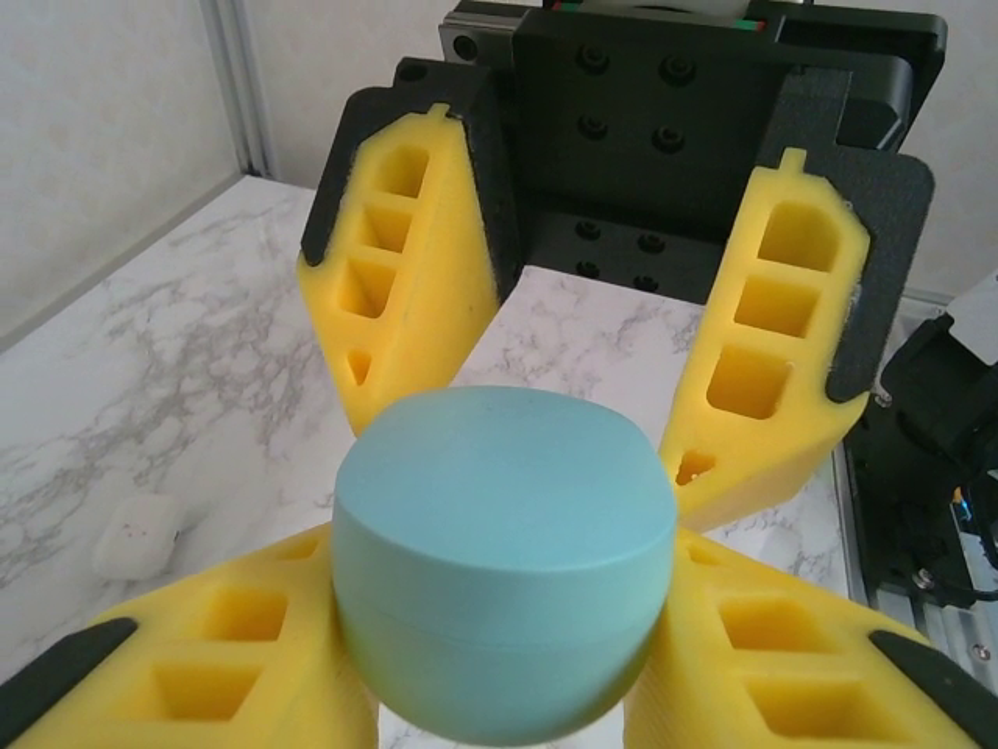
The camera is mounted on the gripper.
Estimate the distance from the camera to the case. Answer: Around 0.055 meters.
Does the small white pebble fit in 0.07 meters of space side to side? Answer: yes
